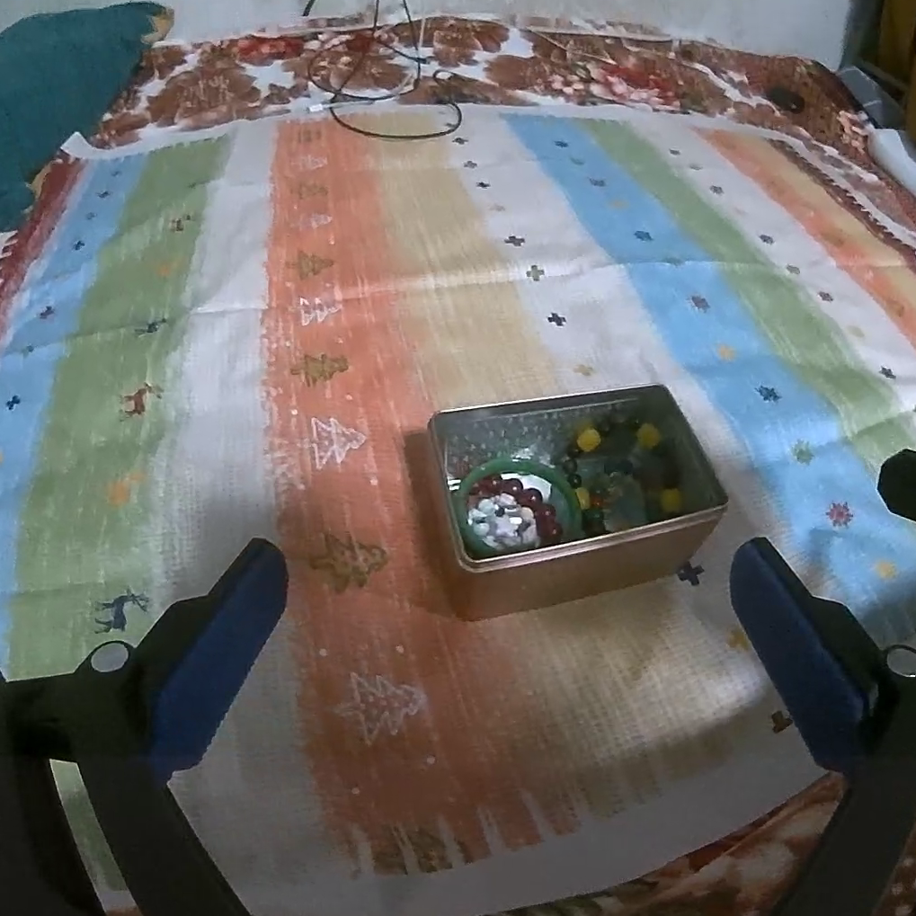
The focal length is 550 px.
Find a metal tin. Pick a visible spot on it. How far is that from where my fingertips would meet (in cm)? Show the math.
Where the fingertips would meet: pixel (506, 537), depth ≈ 13.1 cm
Metal tin: pixel (525, 580), depth ≈ 24.8 cm
Ahead = object depth − fingertip depth = 24.8 − 13.1 = 11.7 cm
Right of the fingertips ≈ 0.9 cm
Down from the fingertips ≈ 5.2 cm
Distance = √(ahead² + right² + down²) = √(11.7² + 0.9² + 5.2²) = 12.8 cm
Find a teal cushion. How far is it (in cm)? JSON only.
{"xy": [91, 65], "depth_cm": 58.4}
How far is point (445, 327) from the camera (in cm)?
42.2
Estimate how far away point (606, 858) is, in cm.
18.3
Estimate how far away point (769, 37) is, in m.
1.051
